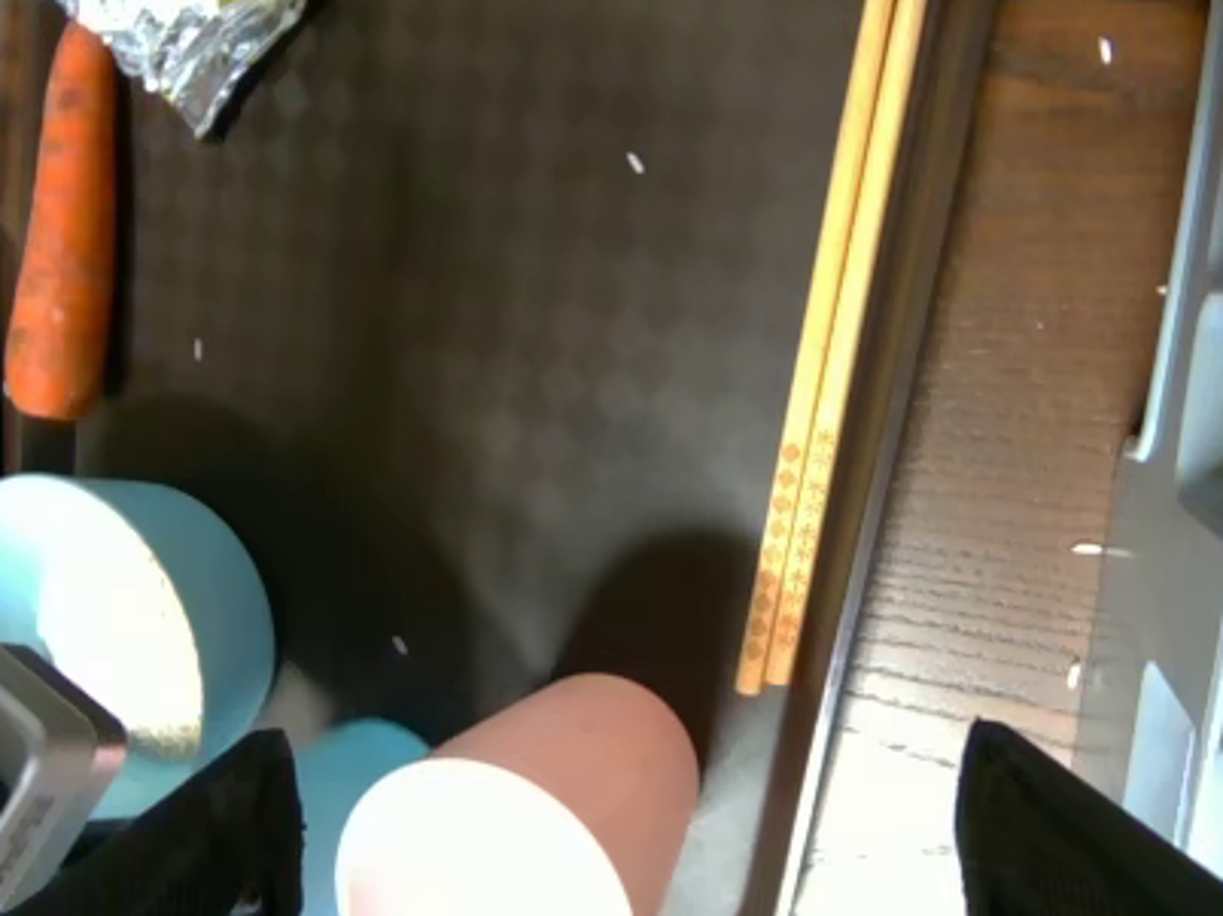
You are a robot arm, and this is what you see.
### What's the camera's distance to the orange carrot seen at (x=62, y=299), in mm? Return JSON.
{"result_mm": 323}

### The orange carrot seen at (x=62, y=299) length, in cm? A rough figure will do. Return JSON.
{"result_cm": 13}

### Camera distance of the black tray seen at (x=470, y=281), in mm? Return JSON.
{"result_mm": 294}

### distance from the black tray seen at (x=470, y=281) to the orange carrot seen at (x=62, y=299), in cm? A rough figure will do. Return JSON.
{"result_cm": 14}

